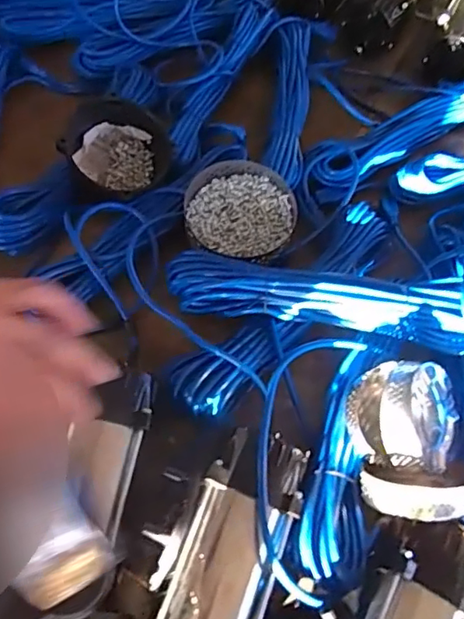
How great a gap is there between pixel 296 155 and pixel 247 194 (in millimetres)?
105

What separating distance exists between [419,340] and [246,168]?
30.0cm

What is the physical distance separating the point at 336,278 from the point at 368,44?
53.1cm

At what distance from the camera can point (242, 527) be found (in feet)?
1.558

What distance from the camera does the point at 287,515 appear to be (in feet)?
1.561

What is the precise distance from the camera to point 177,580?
44.8 cm

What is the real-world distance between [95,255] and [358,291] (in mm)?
311

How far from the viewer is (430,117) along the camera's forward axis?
0.787 metres

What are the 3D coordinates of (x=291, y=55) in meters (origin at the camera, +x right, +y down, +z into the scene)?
(0.094, -0.399, 0.848)

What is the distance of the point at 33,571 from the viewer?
257mm

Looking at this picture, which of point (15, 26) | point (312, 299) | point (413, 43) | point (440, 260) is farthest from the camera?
point (413, 43)

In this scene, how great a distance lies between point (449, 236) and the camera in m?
0.695

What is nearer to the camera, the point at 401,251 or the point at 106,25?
the point at 401,251

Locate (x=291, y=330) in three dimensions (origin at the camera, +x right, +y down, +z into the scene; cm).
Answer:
(6.8, 2.4, 62.2)

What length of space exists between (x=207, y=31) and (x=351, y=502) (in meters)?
0.758

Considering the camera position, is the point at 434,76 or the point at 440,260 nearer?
the point at 440,260

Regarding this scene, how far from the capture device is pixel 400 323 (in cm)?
58.7

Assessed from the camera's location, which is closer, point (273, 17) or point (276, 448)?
point (276, 448)

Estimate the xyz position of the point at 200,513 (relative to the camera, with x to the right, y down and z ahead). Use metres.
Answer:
(-0.027, 0.174, 0.469)

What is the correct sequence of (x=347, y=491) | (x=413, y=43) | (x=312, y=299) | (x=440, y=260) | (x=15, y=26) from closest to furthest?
(x=347, y=491), (x=312, y=299), (x=440, y=260), (x=15, y=26), (x=413, y=43)

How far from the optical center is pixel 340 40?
2.965ft

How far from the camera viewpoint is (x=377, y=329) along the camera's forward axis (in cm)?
59.6

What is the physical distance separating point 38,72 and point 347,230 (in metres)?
0.551
